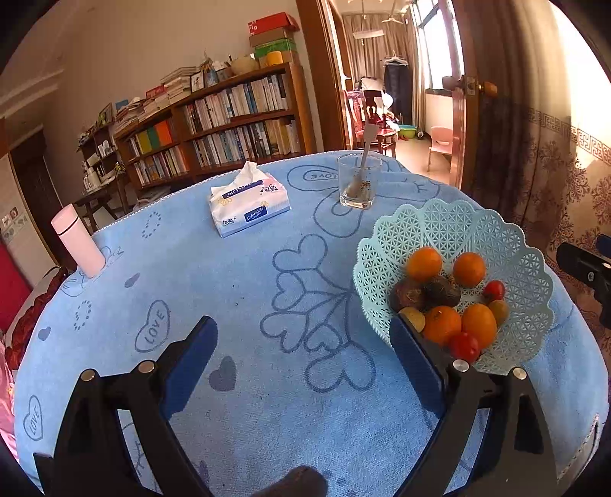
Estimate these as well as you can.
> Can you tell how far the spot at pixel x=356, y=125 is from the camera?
Around 253.1 cm.
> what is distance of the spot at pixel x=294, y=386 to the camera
Around 18.1 cm.
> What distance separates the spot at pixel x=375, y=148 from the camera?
Around 257.2 cm.
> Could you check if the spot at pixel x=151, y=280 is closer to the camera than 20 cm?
No.
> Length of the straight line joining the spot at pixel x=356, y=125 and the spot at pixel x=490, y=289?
Around 287.5 cm.
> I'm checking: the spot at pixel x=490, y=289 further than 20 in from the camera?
No.
